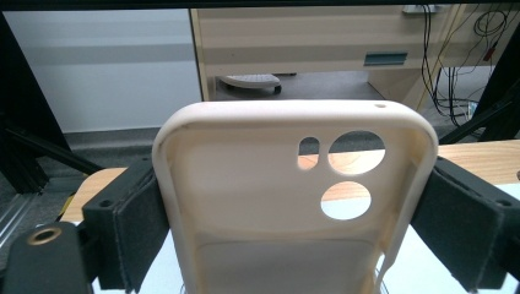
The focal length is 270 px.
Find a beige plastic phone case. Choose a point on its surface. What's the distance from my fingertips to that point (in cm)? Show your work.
Where the fingertips would meet: at (285, 161), depth: about 11.2 cm
Beige plastic phone case: at (260, 243), depth: about 9.3 cm
Forward = object depth - fingertip depth = 9.3 - 11.2 = -1.9 cm
Right of the fingertips: about -1.0 cm
Down from the fingertips: about 2.7 cm
Straight-line distance = sqrt(forward^2 + right^2 + down^2) = sqrt((-1.9)^2 + (-1.0)^2 + 2.7^2) = 3.4 cm
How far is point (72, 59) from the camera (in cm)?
113.0
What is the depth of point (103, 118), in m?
1.310
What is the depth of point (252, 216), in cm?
8.7
